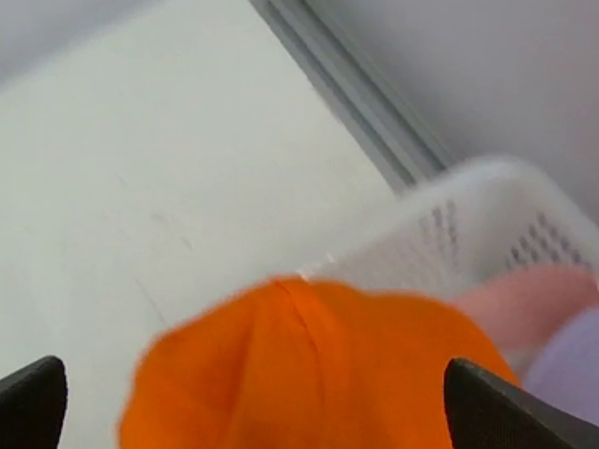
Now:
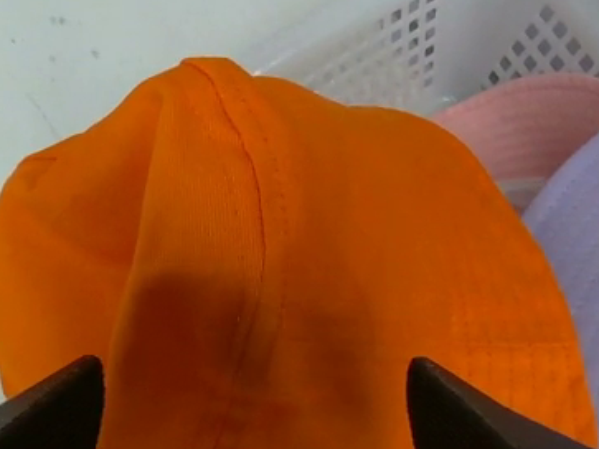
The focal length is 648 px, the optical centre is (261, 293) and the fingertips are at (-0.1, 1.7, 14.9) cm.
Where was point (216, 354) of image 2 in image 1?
out of view
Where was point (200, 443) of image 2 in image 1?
out of view
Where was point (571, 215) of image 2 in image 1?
[560, 378]
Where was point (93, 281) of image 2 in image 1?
[206, 422]
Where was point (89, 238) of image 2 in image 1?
[203, 393]
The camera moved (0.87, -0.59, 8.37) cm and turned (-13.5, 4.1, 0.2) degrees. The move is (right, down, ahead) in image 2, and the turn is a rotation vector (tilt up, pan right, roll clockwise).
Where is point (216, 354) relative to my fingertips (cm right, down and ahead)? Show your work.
In image 1: out of view, so can't triangulate
Depth by eye ≈ 15.8 cm
Right of the camera = (x - centre x) · depth / focal length = (216 - 261) · 15.8 / 648 = -1.1 cm
Down from the camera = (y - centre y) · depth / focal length = (354 - 293) · 15.8 / 648 = 1.5 cm
Offset = (right, down, depth) - fingertips = (-1.1, 1.5, 15.8) - (-0.1, 1.7, 14.9) = (-1.0, -0.2, 0.9) cm
Is that point where the fingertips would close? maybe
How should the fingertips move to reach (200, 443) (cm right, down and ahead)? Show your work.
In image 1: out of view, so can't triangulate
Depth by eye ≈ 16.3 cm
Right of the camera = (x - centre x) · depth / focal length = (200 - 261) · 16.3 / 648 = -1.5 cm
Down from the camera = (y - centre y) · depth / focal length = (443 - 293) · 16.3 / 648 = 3.8 cm
Offset = (right, down, depth) - fingertips = (-1.5, 3.8, 16.3) - (-0.1, 1.7, 14.9) = (-1.4, 2.1, 1.4) cm
Is that point where the fingertips would close? no
